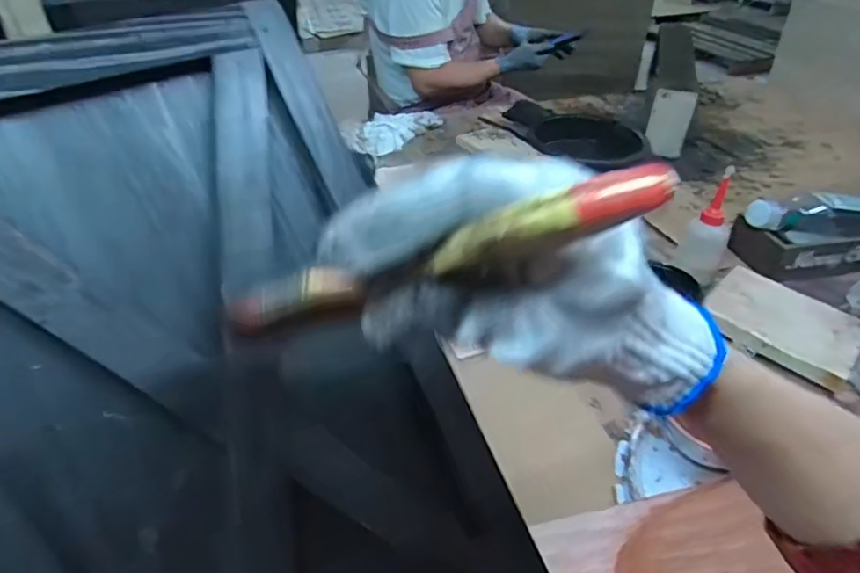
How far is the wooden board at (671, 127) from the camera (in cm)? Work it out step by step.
Edges: (678, 90), (660, 156)
Real size parallel to the image plane ≈ 13.3 cm
Size in pixels = √((678 − 660)² + (156 − 90)²) = 68 px
Focal length ≈ 560 px
Distance from the camera = focal length × real size ÷ size in pixels = 560 × 13.3 ÷ 68 = 109.5 cm
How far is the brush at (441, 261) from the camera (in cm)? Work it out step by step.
Edges: (230, 323), (679, 180)
Real size parallel to the image plane ≈ 14.8 cm
Size in pixels = √((679 − 230)² + (323 − 180)²) = 471 px
Distance from the camera = focal length × real size ÷ size in pixels = 560 × 14.8 ÷ 471 = 17.6 cm
